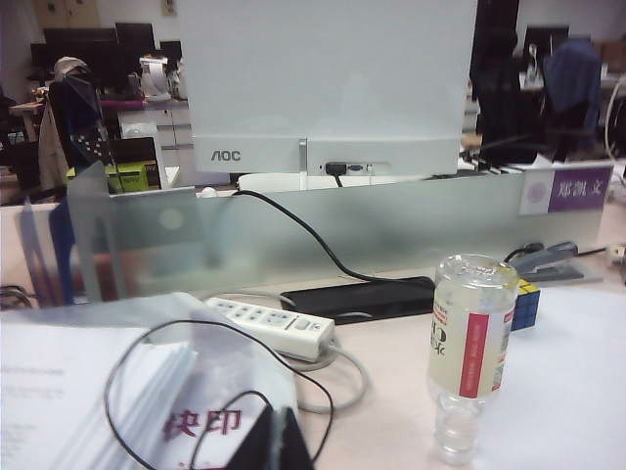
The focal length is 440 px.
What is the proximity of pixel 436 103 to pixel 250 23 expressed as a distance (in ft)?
1.21

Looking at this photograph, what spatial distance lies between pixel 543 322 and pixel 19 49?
542.5 cm

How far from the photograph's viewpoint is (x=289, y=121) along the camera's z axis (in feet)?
2.78

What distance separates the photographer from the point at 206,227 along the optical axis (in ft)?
2.29

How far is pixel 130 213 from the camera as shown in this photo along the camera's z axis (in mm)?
656

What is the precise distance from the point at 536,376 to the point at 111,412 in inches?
18.23

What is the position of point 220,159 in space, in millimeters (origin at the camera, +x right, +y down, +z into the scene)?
(-201, -153, 884)

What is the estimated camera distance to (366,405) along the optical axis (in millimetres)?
495

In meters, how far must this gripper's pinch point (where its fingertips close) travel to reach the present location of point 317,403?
0.43

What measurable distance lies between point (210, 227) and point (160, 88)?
3220 mm

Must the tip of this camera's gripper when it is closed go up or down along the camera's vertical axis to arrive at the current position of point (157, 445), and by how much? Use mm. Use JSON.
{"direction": "down", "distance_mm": 153}

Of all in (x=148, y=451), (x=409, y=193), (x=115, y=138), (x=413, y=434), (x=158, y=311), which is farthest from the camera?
(x=115, y=138)

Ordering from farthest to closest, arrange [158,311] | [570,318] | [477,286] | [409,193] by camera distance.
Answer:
[409,193] → [570,318] → [158,311] → [477,286]

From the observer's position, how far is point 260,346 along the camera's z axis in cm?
50.9

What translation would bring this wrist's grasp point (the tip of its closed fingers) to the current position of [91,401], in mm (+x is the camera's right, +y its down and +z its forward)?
(-192, 107, 296)

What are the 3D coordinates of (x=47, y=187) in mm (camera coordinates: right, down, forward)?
(-1850, -329, 3014)

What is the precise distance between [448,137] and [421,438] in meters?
0.59

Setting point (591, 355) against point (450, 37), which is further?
point (450, 37)

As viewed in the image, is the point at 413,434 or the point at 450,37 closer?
the point at 413,434

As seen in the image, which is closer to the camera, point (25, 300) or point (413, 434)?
point (413, 434)

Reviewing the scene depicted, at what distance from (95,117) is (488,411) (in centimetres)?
71.6

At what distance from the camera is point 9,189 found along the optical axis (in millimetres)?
3447

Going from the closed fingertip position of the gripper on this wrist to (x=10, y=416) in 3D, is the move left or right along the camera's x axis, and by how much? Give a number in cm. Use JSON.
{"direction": "left", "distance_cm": 25.4}

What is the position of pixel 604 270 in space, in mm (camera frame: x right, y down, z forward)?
(497, 60, 782)

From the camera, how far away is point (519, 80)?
2.31 meters

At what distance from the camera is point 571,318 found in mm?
649

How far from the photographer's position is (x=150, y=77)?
3.46 metres
